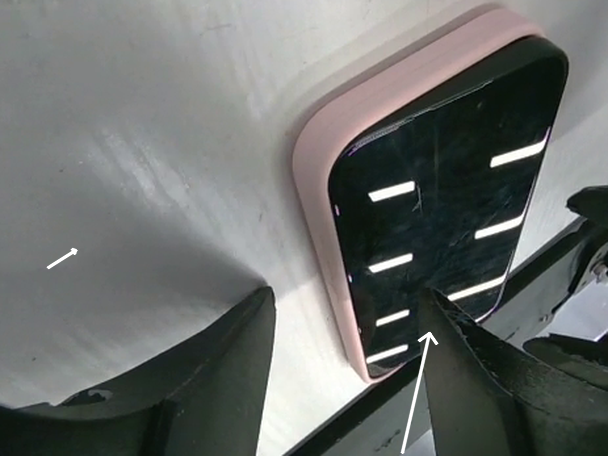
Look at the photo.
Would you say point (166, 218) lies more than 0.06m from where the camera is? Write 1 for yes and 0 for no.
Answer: 1
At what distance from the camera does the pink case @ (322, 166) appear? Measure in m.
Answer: The depth is 0.111m.
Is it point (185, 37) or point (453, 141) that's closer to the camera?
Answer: Looks like point (185, 37).
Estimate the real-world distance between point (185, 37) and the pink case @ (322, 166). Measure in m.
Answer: They're about 0.038m apart.
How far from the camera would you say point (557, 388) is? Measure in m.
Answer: 0.073m from the camera.
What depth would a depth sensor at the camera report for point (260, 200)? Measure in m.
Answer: 0.121m.
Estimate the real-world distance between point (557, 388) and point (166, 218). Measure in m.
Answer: Approximately 0.079m.
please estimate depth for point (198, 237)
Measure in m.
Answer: I'd estimate 0.117m.
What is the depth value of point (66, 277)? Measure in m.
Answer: Depth: 0.103m.
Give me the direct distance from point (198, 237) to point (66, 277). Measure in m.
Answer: My estimate is 0.028m.
